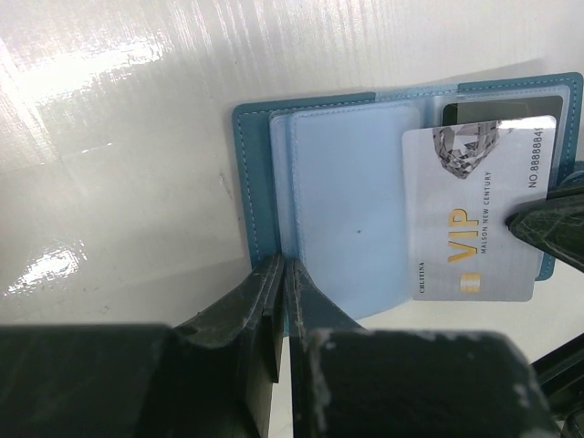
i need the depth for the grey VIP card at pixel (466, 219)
approximately 15.4 cm

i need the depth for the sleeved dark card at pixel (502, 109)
approximately 15.1 cm

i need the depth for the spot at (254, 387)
approximately 7.6 cm

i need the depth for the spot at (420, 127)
approximately 15.1 cm

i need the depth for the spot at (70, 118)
approximately 11.3 cm

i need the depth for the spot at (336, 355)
approximately 3.2 cm

